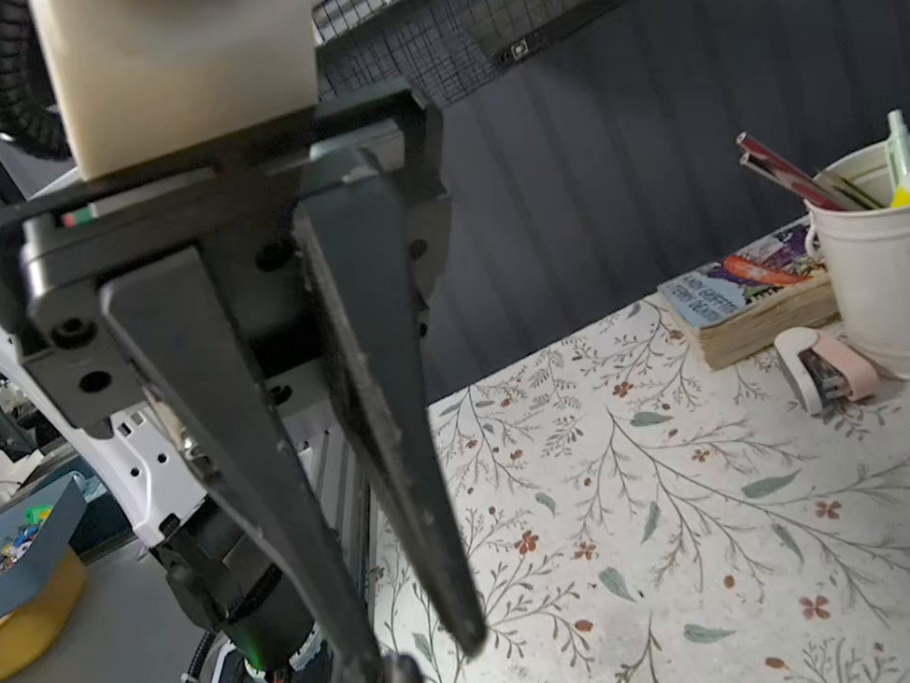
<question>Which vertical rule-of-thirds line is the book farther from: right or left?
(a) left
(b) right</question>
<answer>(a) left</answer>
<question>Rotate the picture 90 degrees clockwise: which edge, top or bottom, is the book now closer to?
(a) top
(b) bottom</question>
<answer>(b) bottom</answer>
